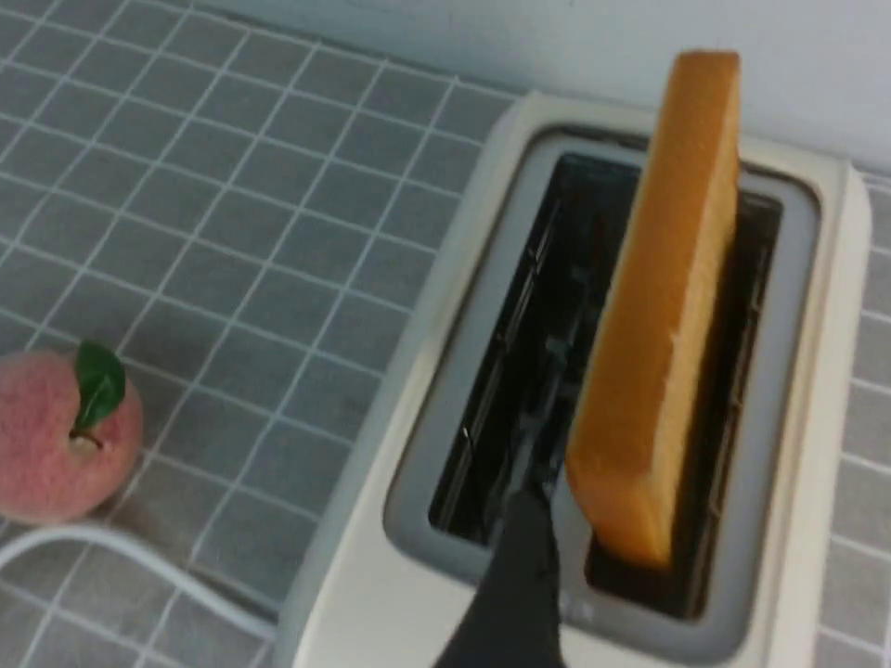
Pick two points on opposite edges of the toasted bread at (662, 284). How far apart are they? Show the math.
Physical size ≈ 13.6 cm
Edge pixels: (611, 556), (707, 51)
Size in the image = sqrt((707 - 611)^2 + (556 - 51)^2) = 514 px
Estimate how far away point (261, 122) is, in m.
0.544
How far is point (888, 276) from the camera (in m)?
0.447
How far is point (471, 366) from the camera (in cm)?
24.9
